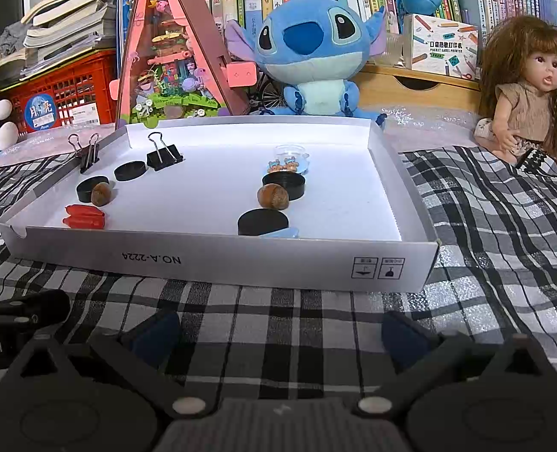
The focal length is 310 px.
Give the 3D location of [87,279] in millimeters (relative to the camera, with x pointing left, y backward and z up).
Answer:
(121, -173, -32)

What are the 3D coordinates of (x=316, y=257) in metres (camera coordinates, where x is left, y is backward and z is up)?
(-0.018, -0.154, -0.015)

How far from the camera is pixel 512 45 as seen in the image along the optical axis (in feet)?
0.959

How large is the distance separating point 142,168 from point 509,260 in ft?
1.081

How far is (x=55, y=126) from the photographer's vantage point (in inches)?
19.42

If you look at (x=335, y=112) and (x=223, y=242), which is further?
(x=335, y=112)

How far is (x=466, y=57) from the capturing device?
39.7cm

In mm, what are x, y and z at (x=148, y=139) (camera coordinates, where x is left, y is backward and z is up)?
(156, -352, 105)

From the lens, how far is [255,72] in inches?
15.24

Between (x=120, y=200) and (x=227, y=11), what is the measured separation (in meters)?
0.371

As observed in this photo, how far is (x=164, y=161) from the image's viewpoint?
0.992ft

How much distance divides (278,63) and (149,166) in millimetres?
196

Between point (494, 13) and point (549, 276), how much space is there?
18.07 inches

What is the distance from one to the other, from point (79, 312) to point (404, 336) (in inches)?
6.57

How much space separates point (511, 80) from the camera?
1.081 ft

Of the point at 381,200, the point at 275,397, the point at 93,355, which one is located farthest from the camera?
the point at 381,200

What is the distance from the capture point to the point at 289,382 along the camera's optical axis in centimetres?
12.3

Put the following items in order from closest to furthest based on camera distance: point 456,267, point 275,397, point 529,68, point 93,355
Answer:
point 93,355 < point 275,397 < point 456,267 < point 529,68

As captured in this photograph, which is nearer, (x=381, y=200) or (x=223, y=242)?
(x=223, y=242)

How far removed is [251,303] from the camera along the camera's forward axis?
160 mm

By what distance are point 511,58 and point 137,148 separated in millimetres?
508

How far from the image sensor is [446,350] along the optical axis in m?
0.071

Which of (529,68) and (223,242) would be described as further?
(529,68)
